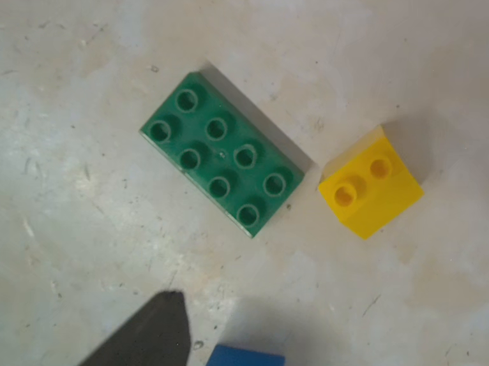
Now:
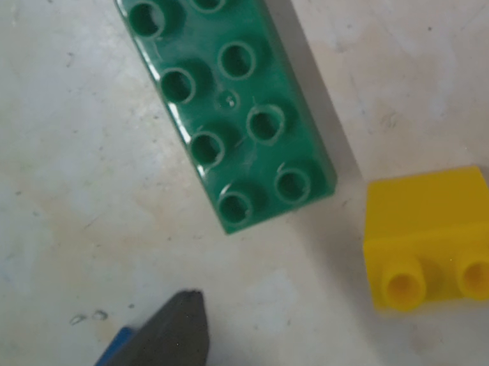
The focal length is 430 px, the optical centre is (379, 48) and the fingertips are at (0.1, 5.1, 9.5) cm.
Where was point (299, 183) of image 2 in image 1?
[277, 181]
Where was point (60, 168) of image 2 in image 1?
[140, 254]
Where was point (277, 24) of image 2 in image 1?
[232, 101]
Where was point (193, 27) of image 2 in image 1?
[186, 123]
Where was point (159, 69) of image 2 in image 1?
[176, 156]
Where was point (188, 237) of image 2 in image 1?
[233, 260]
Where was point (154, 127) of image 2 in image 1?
[187, 199]
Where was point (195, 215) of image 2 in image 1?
[231, 242]
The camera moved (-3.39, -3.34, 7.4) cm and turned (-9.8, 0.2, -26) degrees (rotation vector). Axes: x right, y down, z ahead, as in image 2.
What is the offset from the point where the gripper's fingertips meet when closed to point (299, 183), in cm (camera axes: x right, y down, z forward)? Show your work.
Same point in image 1: (277, 181)
Lens distortion: small
Corrected for the turn = (277, 181) rotated by (9.8, -0.2, 26) degrees = (248, 50)
Parallax in y = 50 - 183 = -133 px
Pixels from centre = 50 - 48 = 2 px
Depth = (focal length × move down - pixels from centre × move ahead) / parallax = (430 × (-3.34) - 2 × 7.4) / (-133) = (-1436.2 - 14.8) / (-133) = -1451 / (-133) = 10.9 cm
Right of the camera ≈ -2.0 cm
Down from the camera ≈ 3.2 cm
Offset = (right, down, depth) - fingertips = (-2.0, 3.2, 10.9) - (0.1, 5.1, 9.5) = (-2.1, -1.9, 1.4) cm
Would the fingertips close on that exact spot? no
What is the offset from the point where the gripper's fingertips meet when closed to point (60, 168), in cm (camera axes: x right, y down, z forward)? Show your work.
Same point in image 1: (140, 254)
Lens distortion: small, but non-square pixels can throw off triangulation
Depth ≈ 12.2 cm
Right of the camera ≈ -9.1 cm
Down from the camera ≈ 3.2 cm
Offset = (right, down, depth) - fingertips = (-9.1, 3.2, 12.2) - (0.1, 5.1, 9.5) = (-9.2, -1.9, 2.7) cm
Would the fingertips close on that exact spot? no
